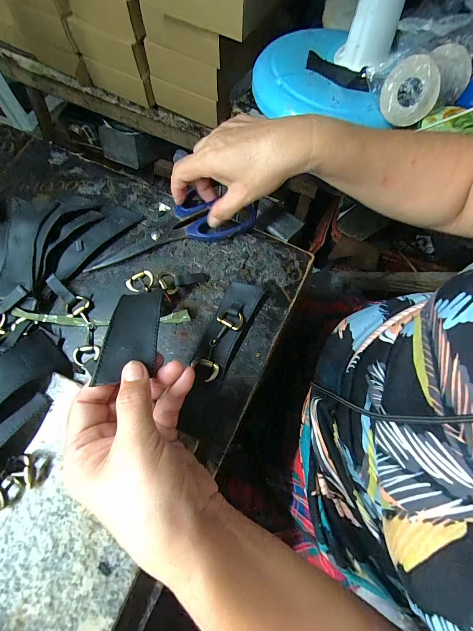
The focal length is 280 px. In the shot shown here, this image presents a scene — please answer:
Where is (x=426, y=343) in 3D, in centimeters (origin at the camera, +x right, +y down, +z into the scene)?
(15.0, 2.2, 22.2)

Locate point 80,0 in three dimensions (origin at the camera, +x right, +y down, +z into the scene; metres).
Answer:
(-0.362, -0.731, 0.653)

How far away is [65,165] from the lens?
1.164 feet

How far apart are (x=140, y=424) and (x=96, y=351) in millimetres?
132

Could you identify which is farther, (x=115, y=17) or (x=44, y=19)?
(x=44, y=19)

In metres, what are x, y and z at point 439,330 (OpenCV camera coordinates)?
(0.152, 0.011, 0.211)

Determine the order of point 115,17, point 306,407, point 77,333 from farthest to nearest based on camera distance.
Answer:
point 115,17
point 306,407
point 77,333

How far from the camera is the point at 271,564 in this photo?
17.2 cm

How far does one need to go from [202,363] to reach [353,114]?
49.6 cm

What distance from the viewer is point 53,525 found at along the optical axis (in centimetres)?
20.2

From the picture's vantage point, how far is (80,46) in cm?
75.6

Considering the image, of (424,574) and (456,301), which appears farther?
(456,301)

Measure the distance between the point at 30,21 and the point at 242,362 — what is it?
1.12 metres

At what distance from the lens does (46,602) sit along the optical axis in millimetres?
185

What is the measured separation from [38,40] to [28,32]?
3.1 centimetres

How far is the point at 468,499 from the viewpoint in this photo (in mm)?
161

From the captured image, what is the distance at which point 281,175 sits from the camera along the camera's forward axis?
0.827 ft

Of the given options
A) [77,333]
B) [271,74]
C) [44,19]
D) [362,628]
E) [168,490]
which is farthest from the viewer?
[44,19]

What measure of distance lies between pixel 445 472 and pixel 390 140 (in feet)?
0.88

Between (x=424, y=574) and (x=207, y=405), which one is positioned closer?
(x=424, y=574)

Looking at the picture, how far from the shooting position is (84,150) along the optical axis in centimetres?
115.9

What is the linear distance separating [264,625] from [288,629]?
0.63 inches

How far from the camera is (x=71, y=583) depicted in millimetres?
190
